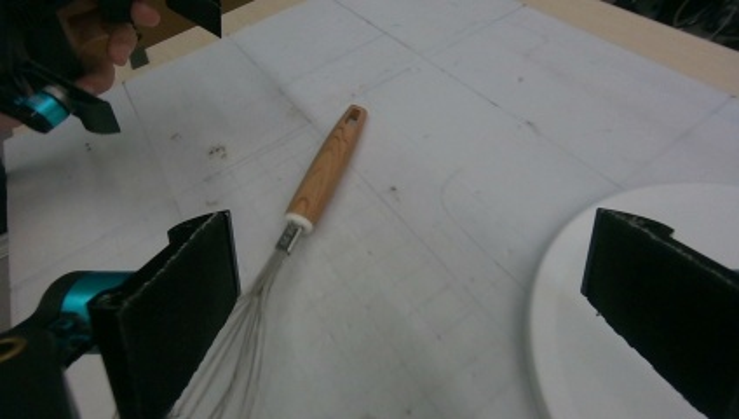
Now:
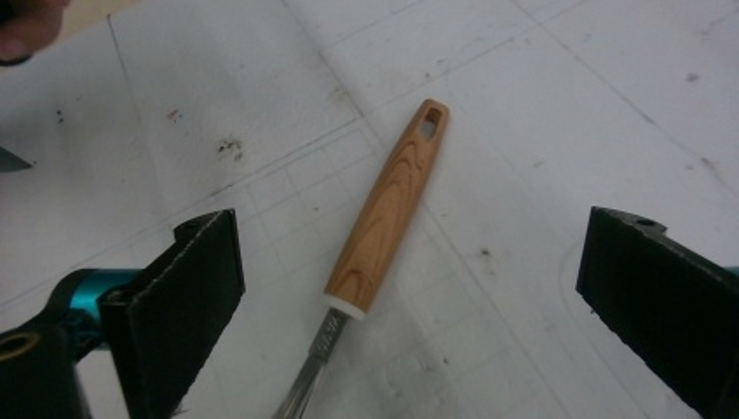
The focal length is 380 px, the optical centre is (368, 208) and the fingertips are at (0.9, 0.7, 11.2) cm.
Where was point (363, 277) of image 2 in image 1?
[309, 202]
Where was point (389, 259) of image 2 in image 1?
[328, 195]
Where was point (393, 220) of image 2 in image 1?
[328, 170]
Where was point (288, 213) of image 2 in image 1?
[260, 184]
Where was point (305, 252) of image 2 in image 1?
[273, 204]
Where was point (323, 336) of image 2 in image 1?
[284, 237]
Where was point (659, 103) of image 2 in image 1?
[501, 95]
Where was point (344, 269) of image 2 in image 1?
[297, 198]
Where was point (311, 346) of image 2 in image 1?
[275, 245]
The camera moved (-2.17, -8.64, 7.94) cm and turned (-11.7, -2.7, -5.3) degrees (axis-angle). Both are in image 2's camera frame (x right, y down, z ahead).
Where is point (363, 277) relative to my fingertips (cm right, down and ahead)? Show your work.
Same point in image 1: (309, 202)
Lens distortion: small
Corrected for the turn = (309, 202) rotated by (11.7, 2.7, 5.3) degrees = (330, 119)
Disparity in y = 119 − 277 = -158 px
Pixels from centre = 119 − 208 = -89 px
Depth = (focal length × move down − pixels from centre × move ahead) ÷ disparity = (380 × (-8.64) − (-89) × 7.94) ÷ (-158) = (-3283.2 − (-706.66)) ÷ (-158) = -2576.54 ÷ (-158) = 16.3 cm
Right of the camera = (x − centre x) × depth ÷ focal length = (363 − 368) × 16.3 ÷ 380 = -0.2 cm
Down from the camera = (y − centre y) × depth ÷ focal length = (277 − 208) × 16.3 ÷ 380 = 3.0 cm
Offset = (right, down, depth) − fingertips = (-0.2, 3.0, 16.3) − (0.9, 0.7, 11.2) = (-1.1, 2.3, 5.1) cm
Between the fingers? no
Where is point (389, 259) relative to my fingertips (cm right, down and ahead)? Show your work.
Same point in image 1: (328, 195)
Lens distortion: small
Corrected for the turn = (328, 195) rotated by (11.7, 2.7, 5.3) degrees = (350, 113)
Disparity in y = 113 − 259 = -146 px
Pixels from centre = 113 − 208 = -95 px
Depth = (focal length × move down − pixels from centre × move ahead) ÷ disparity = (380 × (-8.64) − (-95) × 7.94) ÷ (-146) = (-3283.2 − (-754.3)) ÷ (-146) = -2528.9 ÷ (-146) = 17.3 cm
Right of the camera = (x − centre x) × depth ÷ focal length = (389 − 368) × 17.3 ÷ 380 = 1.0 cm
Down from the camera = (y − centre y) × depth ÷ focal length = (259 − 208) × 17.3 ÷ 380 = 2.3 cm
Offset = (right, down, depth) − fingertips = (1.0, 2.3, 17.3) − (0.9, 0.7, 11.2) = (0.1, 1.6, 6.1) cm
Between the fingers? no
